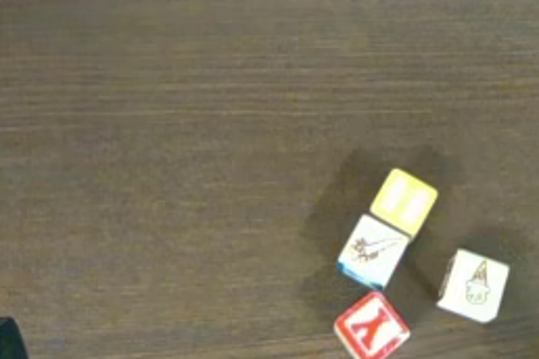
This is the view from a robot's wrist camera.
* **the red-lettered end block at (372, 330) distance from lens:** 36.1 centimeters
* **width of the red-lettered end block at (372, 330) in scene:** 3.3 centimeters
